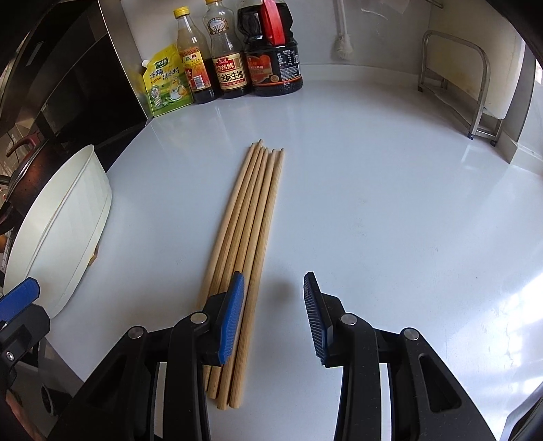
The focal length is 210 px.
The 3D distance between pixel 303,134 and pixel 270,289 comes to 7.5 inches.
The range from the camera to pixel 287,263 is 5.8 inches.
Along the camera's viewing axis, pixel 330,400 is 3.4 inches out.
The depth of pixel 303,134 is 9.6 inches.
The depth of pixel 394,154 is 7.9 inches.
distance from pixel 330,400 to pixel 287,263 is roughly 3.9 inches
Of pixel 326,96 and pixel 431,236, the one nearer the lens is pixel 431,236.
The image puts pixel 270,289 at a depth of 5.4 inches.
